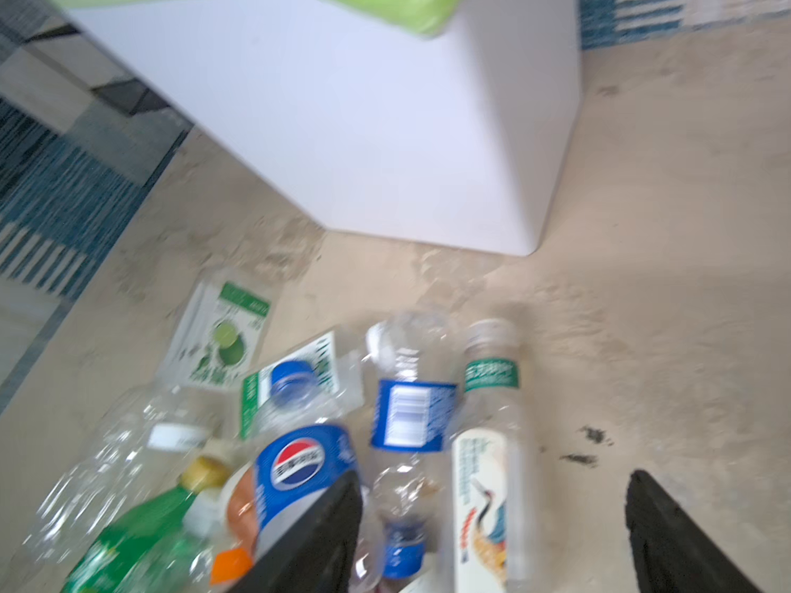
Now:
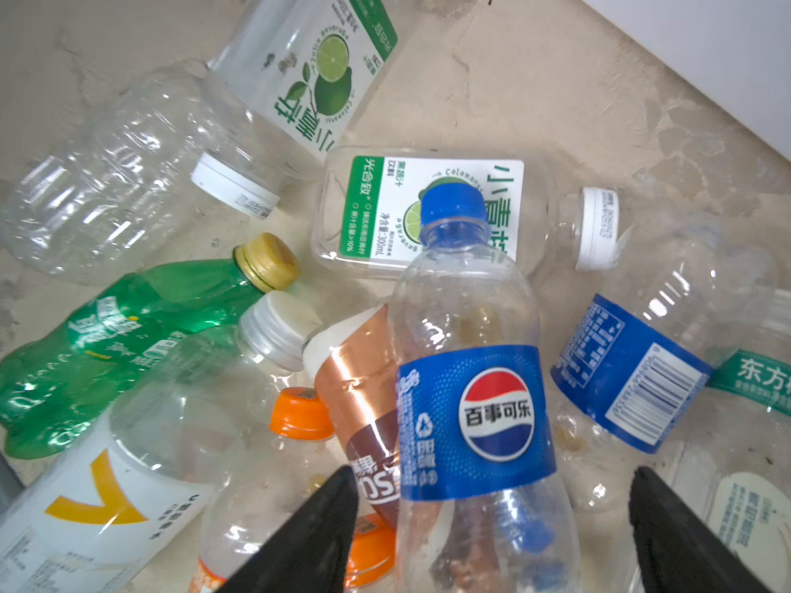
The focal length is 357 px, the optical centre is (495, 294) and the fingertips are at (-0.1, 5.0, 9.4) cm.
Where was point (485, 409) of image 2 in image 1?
[286, 464]
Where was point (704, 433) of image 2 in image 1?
[451, 421]
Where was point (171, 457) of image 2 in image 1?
out of view
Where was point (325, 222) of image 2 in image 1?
[235, 428]
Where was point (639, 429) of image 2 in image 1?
[408, 438]
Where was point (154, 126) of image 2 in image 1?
[122, 425]
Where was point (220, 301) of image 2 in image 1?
[174, 516]
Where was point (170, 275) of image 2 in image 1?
[137, 513]
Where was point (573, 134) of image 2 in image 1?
[377, 300]
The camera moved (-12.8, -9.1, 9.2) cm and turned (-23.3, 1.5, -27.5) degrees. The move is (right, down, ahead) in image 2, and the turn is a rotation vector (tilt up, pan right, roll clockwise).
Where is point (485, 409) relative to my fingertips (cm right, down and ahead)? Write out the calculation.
Same point in image 1: (286, 464)
Lens distortion: small
With the camera's turn undone = (286, 464) rotated by (23.3, -1.5, 27.5) degrees = (264, 203)
Parallax in x = 264 − 485 = -221 px
Pixels from centre = 264 − 495 = -231 px
Depth = (focal length × move right − pixels from centre × move ahead) / parallax = (357 × (-12.8) − (-231) × 9.2) / (-221) = (-4569.6 − (-2125.2)) / (-221) = -2444.4 / (-221) = 11.1 cm
Right of the camera ≈ -0.3 cm
Down from the camera ≈ 3.3 cm
Offset = (right, down, depth) − fingertips = (-0.3, 3.3, 11.1) − (-0.1, 5.0, 9.4) = (-0.2, -1.7, 1.7) cm
If I closed now, would that point be between the fingertips? no
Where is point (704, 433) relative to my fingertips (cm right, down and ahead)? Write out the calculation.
Same point in image 1: (451, 421)
Lens distortion: small
With the camera's turn undone = (451, 421) rotated by (23.3, -1.5, 27.5) degrees = (426, 241)
Parallax in x = 426 − 704 = -278 px
Pixels from centre = 426 − 495 = -69 px
Depth = (focal length × move right − pixels from centre × move ahead) / parallax = (357 × (-12.8) − (-69) × 9.2) / (-278) = (-4569.6 − (-634.8)) / (-278) = -3934.8 / (-278) = 14.2 cm
Right of the camera ≈ 8.3 cm
Down from the camera ≈ 5.2 cm
Offset = (right, down, depth) − fingertips = (8.3, 5.2, 14.2) − (-0.1, 5.0, 9.4) = (8.4, 0.2, 4.8) cm
If I closed now, would that point be between the fingertips? no
